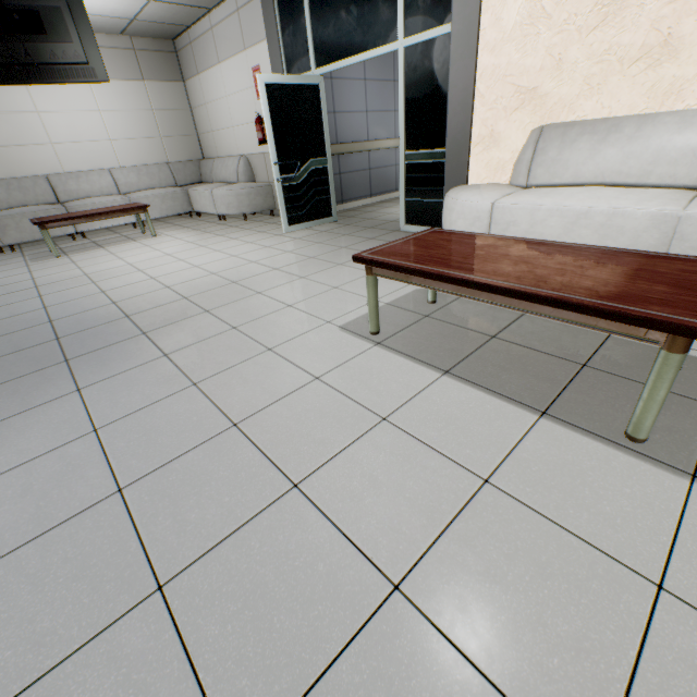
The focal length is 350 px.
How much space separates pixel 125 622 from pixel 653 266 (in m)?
2.31

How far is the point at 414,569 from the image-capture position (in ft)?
3.40

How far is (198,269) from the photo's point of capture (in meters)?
4.07

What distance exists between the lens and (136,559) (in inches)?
44.6

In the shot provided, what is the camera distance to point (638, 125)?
2.61m

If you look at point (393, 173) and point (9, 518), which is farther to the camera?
point (393, 173)

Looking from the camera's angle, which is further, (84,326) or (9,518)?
(84,326)

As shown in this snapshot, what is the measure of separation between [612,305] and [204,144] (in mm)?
9324

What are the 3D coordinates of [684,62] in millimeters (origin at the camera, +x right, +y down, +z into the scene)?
(2363, -2011, 2451)

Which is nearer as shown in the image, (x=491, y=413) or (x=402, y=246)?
(x=491, y=413)

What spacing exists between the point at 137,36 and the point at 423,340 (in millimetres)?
8907

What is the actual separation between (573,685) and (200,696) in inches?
34.1

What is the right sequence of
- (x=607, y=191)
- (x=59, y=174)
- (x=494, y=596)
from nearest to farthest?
1. (x=494, y=596)
2. (x=607, y=191)
3. (x=59, y=174)

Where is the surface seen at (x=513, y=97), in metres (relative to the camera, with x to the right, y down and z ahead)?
(1.55, -2.36, 3.28)

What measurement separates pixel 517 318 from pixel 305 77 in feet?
15.2

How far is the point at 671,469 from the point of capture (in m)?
1.25

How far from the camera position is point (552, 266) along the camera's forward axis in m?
1.62

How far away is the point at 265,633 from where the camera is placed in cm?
93

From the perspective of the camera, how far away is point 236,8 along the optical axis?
5.55 meters

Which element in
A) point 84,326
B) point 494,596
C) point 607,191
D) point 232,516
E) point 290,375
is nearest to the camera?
point 494,596

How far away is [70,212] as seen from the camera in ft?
19.0

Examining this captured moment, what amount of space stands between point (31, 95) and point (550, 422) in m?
9.36

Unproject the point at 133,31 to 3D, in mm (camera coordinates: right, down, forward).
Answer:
(-4031, -5950, 6531)
